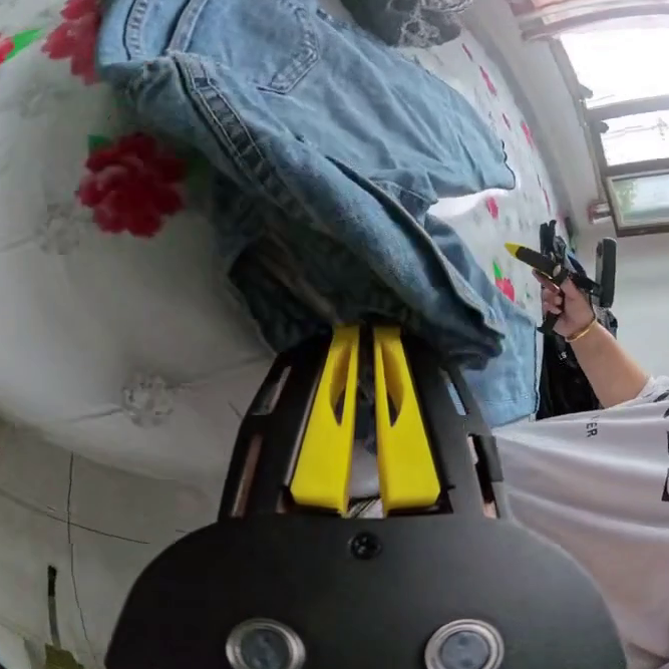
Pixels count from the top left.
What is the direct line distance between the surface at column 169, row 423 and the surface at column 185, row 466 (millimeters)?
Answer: 32mm
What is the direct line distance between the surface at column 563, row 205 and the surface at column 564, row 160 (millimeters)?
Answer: 472mm
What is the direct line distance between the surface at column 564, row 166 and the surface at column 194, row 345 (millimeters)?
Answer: 2564mm
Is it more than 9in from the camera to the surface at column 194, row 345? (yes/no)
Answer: No
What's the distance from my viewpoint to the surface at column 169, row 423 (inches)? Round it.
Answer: 6in
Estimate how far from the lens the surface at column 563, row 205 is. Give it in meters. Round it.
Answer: 1.75m
